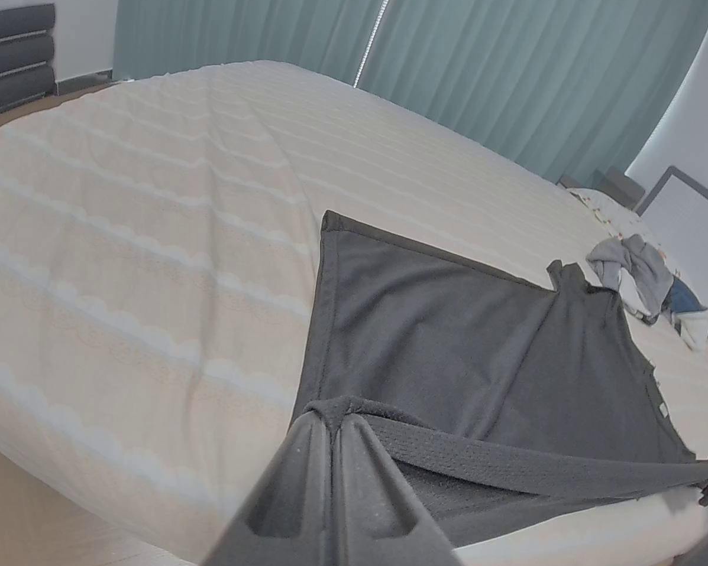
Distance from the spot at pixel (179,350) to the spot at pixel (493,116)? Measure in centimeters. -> Around 177.8 cm, point to point.
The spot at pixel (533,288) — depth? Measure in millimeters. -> Estimated at 421 mm.
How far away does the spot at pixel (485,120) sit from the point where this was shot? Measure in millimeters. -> Its depth is about 1451 mm.
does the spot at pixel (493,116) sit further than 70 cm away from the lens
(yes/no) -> yes
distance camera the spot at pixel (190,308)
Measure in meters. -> Estimated at 0.210 m.
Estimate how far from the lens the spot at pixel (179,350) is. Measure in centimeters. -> 18.6 cm or so.
